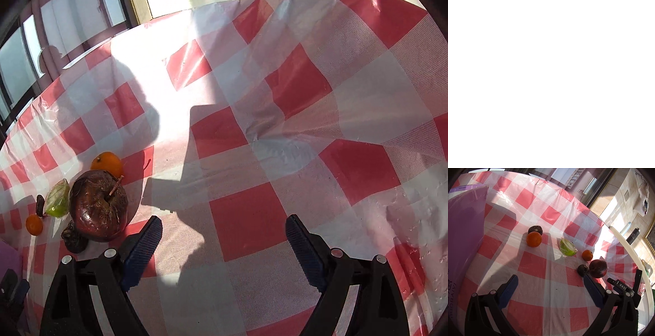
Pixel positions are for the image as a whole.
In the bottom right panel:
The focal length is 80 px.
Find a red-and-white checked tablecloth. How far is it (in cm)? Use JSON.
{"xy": [532, 265], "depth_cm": 16.2}
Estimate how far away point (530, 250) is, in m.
0.188
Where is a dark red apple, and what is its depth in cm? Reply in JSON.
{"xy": [598, 268], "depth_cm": 21.5}
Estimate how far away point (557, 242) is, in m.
0.274
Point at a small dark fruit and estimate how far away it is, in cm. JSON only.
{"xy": [583, 270], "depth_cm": 20.8}
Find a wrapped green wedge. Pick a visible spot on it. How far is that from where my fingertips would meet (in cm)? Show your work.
Where the fingertips would meet: at (551, 274), depth ~ 13.1 cm
Wrapped green wedge: at (567, 248), depth ~ 21.4 cm
Forward = object depth - fingertip depth = 21.4 - 13.1 = 8.3 cm
Right of the fingertips ~ 4.5 cm
Down from the fingertips ~ -4.7 cm
Total distance = sqrt(forward**2 + right**2 + down**2) = sqrt(8.3**2 + 4.5**2 + (-4.7)**2) = 10.5 cm
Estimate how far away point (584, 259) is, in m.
0.287
